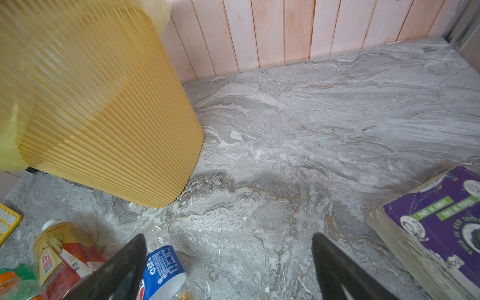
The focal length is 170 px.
### Does the blue label at (164, 268) sit right of your fingertips? Answer yes or no.
no

### Does a 8 cm forward stroke of the gripper leave the fingertips short of the yellow bin at (99, 121)? Answer yes or no.
yes

### Will a move to the left bring the gripper farther from the bottle at (165, 283)? Answer yes or no.
no

### Would the yellow bin at (99, 121) be described as being to the right of the gripper? Answer yes or no.
no

### Which way in the image, up or down, should the robot move the yellow bin at (99, 121) to put it at the bottle at (165, 283)?
down

### Should the gripper go down or up in the frame to narrow its gap to the blue label at (164, 268)?
down

